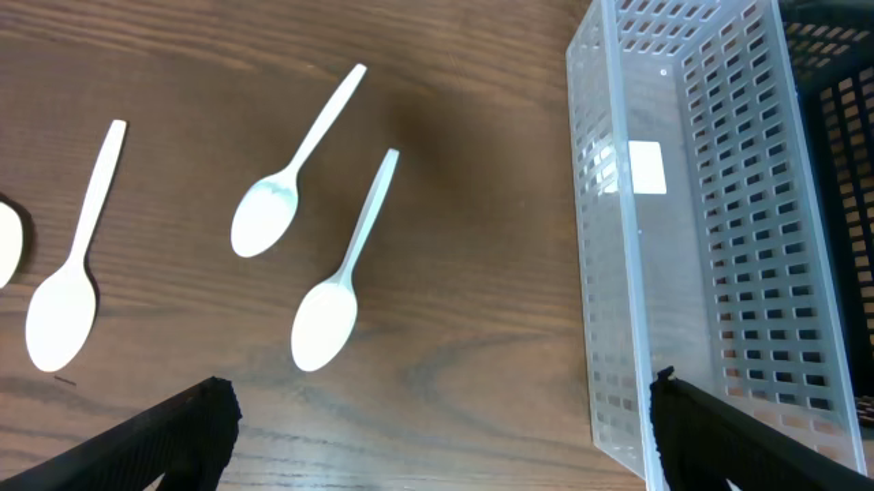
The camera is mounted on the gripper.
Input: What's the horizontal offset of the black basket at (829, 26) from the tool tip in this view, in millimeters? A rough figure will do.
Output: 300 millimeters right.
Input: How far up or down in the gripper frame must the TCP shift to be aligned with the black basket at (829, 26), in millimeters? A rough figure will do.
Output: 75 millimeters up.
Input: The black basket at (829, 26) — how far ahead of the fingertips along the approach axis, in millimeters? A rough figure will do.
Output: About 310 millimeters.
